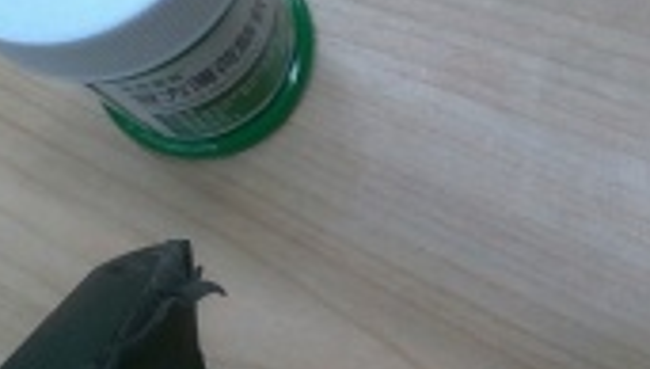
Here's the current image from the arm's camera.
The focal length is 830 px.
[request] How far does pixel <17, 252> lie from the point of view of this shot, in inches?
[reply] 5.8 in.
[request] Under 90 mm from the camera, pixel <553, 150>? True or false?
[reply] False.
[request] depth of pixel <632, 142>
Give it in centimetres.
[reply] 13.3 cm.
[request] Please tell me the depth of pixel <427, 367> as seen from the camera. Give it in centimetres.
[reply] 13.1 cm.
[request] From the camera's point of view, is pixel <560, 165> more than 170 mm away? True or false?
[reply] False.
